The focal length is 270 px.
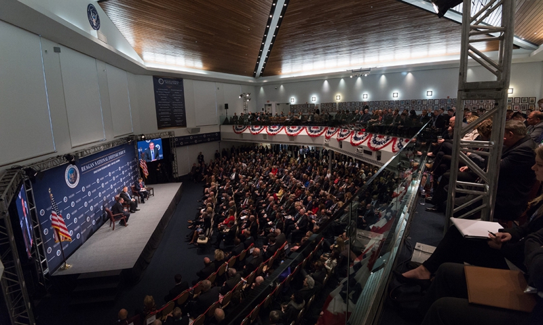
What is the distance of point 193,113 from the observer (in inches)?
767

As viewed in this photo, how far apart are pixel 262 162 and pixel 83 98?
10860mm

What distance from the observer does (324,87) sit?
21.3m

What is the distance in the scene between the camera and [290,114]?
748 inches

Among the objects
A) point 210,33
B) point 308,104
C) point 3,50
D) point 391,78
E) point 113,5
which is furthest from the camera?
point 308,104

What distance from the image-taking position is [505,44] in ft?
10.8

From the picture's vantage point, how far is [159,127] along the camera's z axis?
1711cm

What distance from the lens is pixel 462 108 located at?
11.8ft

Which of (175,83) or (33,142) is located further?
(175,83)

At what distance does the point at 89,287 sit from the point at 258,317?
509cm

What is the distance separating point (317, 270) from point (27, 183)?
751cm

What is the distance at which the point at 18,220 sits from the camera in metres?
5.94

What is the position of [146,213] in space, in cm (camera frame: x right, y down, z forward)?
(-531, 216, 1141)

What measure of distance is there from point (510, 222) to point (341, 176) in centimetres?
1006

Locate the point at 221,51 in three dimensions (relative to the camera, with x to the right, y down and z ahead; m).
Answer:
(-3.00, -6.69, 16.19)

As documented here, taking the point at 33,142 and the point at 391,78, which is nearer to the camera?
the point at 33,142

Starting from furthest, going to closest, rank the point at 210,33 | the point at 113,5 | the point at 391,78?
the point at 391,78 > the point at 210,33 > the point at 113,5

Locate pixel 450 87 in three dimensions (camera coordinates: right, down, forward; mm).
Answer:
(10768, -4495, 16219)

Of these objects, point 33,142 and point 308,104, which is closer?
point 33,142

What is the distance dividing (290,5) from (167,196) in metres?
10.6

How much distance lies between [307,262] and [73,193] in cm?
890

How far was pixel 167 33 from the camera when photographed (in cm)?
1290

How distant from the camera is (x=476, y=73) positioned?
15.6 meters
